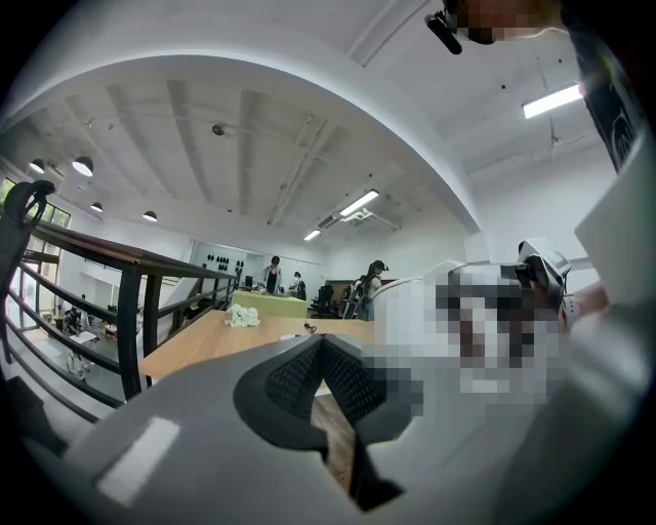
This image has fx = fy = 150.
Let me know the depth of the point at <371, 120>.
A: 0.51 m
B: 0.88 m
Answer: B
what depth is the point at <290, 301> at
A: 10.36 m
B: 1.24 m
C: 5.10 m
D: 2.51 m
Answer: D
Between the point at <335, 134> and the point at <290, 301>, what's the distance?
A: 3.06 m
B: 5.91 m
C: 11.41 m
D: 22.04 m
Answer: A
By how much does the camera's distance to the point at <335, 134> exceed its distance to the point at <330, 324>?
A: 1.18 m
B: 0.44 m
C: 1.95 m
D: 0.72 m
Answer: A
